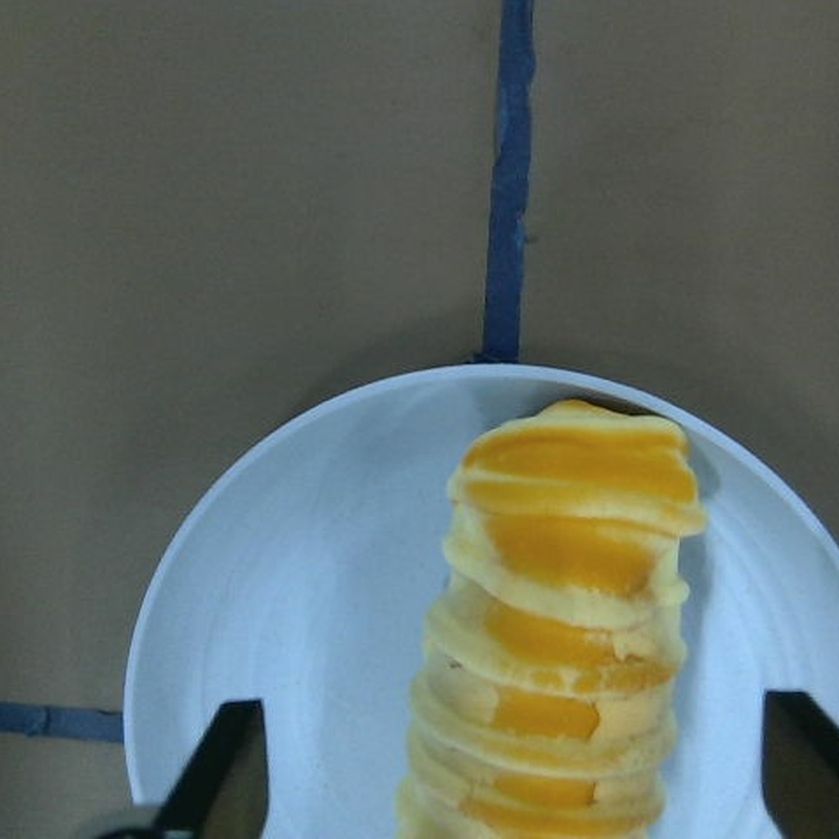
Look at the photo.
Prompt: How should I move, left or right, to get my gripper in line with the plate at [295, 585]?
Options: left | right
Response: left

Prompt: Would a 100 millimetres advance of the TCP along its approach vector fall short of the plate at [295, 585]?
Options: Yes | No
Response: No

